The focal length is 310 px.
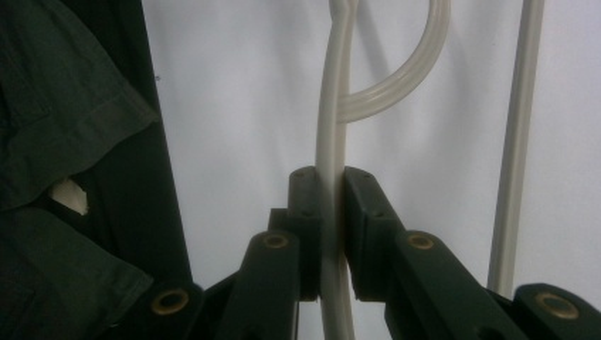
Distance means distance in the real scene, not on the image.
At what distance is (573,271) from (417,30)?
0.165 meters

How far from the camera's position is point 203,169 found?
0.184 meters

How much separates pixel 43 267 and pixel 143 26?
0.196 metres

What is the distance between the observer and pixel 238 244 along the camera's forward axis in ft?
0.588

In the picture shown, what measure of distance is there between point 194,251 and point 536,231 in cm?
19.7

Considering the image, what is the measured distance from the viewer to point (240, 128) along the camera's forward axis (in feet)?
0.611

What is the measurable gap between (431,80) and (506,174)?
0.071m

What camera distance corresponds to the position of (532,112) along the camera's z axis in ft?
0.599

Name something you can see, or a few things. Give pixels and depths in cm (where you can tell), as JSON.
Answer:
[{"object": "hanger", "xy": [338, 106]}, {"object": "dark green sleeve", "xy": [63, 142], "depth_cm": 25.3}]

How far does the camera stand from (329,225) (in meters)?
0.090

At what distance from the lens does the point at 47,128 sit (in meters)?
0.253

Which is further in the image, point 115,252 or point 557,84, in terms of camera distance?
point 115,252

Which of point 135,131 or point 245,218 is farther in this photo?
point 135,131

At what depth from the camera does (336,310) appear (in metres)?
0.089

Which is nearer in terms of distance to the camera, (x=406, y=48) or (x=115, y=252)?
(x=406, y=48)

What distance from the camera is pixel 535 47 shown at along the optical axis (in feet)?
0.609

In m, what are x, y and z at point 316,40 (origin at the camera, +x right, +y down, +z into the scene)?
(0.010, -0.081, 0.191)

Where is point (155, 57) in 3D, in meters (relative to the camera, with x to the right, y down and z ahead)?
(-0.091, -0.071, 0.192)
